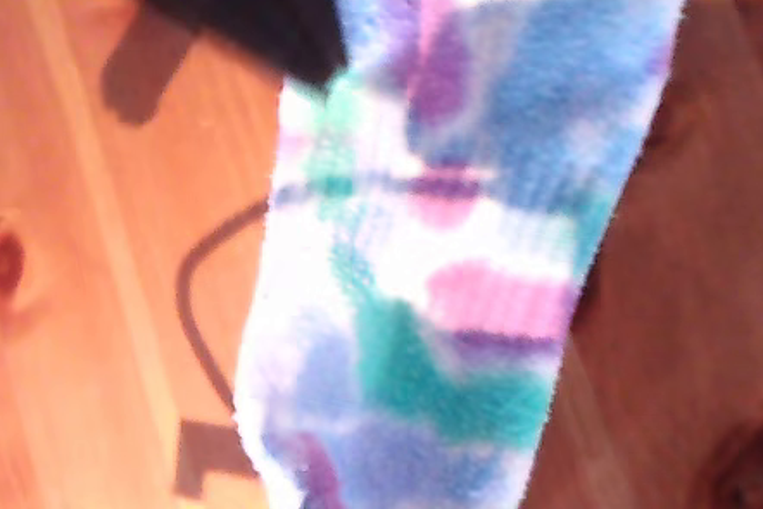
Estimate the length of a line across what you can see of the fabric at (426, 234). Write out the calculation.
Physical size ≈ 6.6 cm
Endpoints: (273, 181), (578, 287)
Size in pixels = √((578 − 273)² + (287 − 181)²) = 323 px
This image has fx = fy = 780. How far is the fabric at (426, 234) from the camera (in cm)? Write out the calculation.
Distance from the camera = focal length × physical size / size in pixels = 780 × 6.6 / 323 = 15.9 cm
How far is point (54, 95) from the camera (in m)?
0.209
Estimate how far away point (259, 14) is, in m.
0.106
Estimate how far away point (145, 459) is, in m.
0.197
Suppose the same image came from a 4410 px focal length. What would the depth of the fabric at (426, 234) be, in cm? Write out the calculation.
Distance from the camera = focal length × physical size / size in pixels = 4410 × 6.6 / 323 = 90.1 cm
